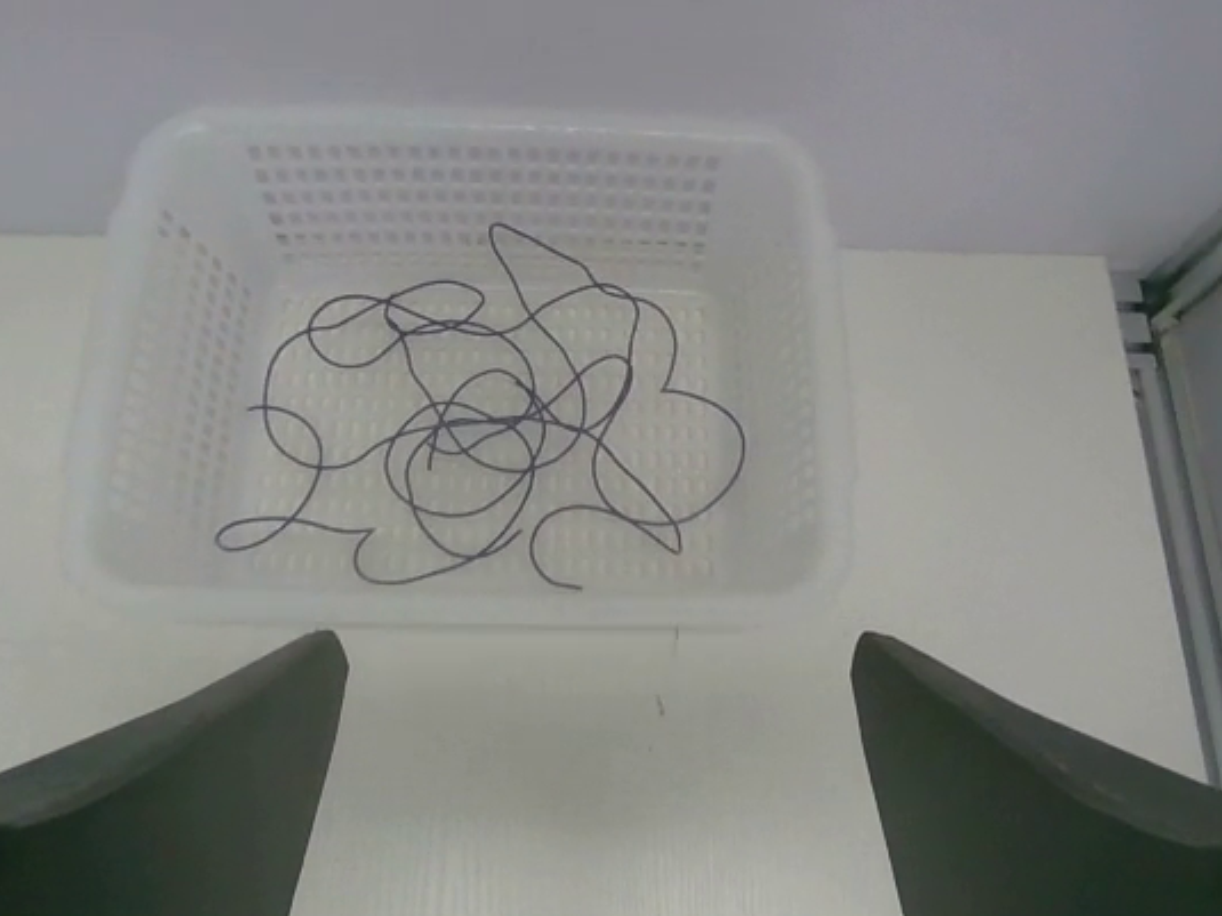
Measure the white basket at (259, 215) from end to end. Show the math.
Actual size ≈ 35.7 cm
Edges: (87, 356), (845, 384)
Apparent size = sqrt((845 - 87)^2 + (384 - 356)^2) = 759 px
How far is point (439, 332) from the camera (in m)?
0.532
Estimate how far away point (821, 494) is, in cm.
41.1
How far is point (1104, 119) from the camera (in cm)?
46.5
